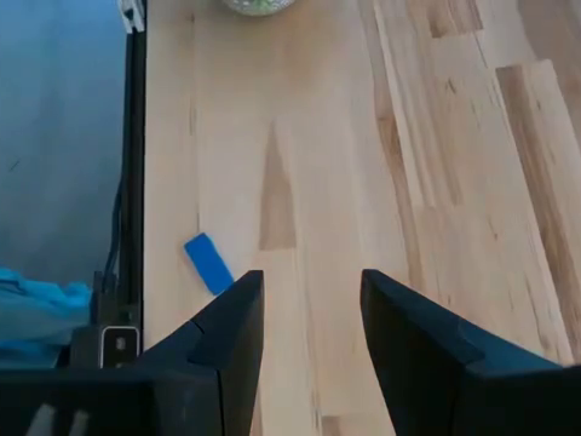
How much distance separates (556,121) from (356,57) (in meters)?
0.171

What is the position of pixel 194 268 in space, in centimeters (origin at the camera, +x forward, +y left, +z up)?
(32.2, 8.0, -4.2)

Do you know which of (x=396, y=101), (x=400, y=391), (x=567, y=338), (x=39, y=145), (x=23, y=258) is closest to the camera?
(x=400, y=391)

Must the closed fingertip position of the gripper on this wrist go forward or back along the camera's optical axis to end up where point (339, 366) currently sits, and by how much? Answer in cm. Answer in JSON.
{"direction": "forward", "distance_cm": 17.8}

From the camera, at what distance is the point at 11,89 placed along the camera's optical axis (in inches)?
59.46

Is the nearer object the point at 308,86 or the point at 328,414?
the point at 328,414

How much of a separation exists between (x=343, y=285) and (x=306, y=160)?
109mm

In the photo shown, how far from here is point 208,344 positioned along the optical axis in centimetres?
6.4

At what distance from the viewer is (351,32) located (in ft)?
1.187

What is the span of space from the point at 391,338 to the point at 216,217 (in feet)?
0.862

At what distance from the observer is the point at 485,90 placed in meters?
0.329

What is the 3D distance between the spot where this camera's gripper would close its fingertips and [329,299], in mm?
198

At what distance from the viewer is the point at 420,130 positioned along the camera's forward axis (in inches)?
12.88

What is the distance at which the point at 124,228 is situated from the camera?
34.0cm

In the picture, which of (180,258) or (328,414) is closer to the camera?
(328,414)

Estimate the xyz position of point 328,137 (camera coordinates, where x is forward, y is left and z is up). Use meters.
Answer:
(0.337, -0.033, 0.069)

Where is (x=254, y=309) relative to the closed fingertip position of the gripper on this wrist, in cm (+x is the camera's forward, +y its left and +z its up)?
(-2.8, 1.5, 0.0)

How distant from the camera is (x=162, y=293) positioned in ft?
1.051

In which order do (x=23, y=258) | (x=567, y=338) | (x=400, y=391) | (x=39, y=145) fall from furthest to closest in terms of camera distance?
(x=39, y=145) > (x=23, y=258) > (x=567, y=338) > (x=400, y=391)

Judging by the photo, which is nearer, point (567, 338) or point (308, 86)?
point (567, 338)

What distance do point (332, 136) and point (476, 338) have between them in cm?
28.3

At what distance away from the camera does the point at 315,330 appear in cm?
29.6

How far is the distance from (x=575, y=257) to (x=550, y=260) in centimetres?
1.7

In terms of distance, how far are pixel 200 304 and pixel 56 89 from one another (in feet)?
5.045

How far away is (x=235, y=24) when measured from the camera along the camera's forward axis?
38.3 cm

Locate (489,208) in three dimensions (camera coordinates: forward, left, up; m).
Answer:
(0.303, -0.153, 0.007)

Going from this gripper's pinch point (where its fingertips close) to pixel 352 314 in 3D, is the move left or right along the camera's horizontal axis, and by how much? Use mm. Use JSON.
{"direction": "right", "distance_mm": 39}
